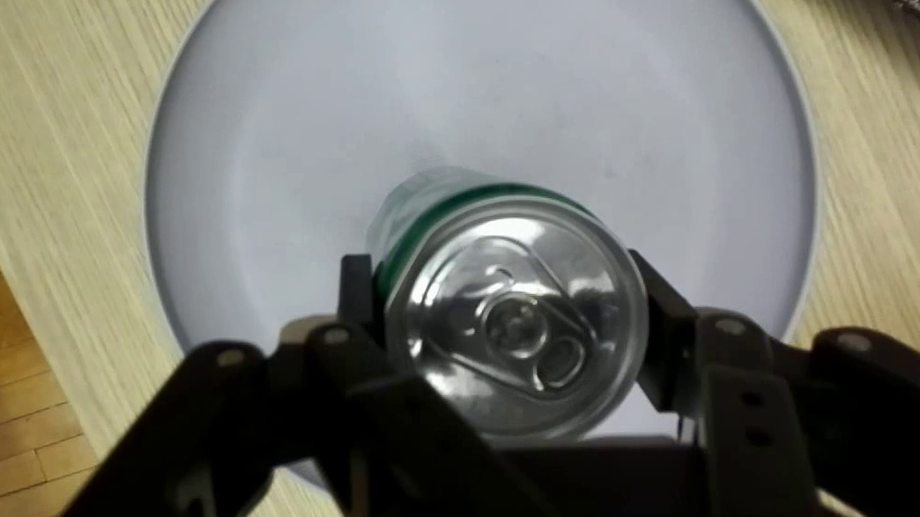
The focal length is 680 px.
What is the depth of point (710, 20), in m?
0.26
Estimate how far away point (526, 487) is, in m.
0.08
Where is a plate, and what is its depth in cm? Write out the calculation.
Position in the image: (508, 30)
Endpoints: (156, 124), (801, 109)
Size in the image = √((801 - 156)² + (124 - 109)²) = 645 px
Actual size ≈ 25.5 cm
Depth = focal length × actual size / size in the image = 680 × 25.5 / 645 = 26.9 cm
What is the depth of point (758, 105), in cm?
26.0
